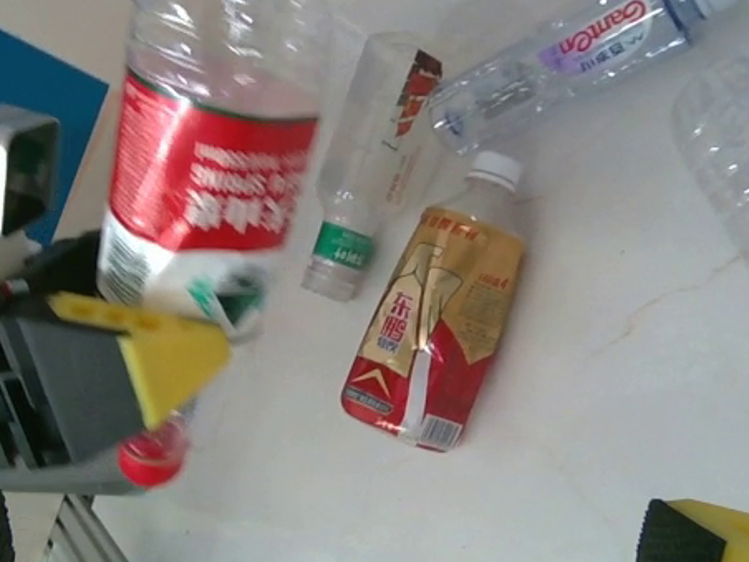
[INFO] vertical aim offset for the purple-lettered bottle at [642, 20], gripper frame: 2 in up
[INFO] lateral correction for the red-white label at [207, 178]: left
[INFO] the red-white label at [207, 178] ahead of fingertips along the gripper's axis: 5 in
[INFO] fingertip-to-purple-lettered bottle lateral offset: 7 in to the right
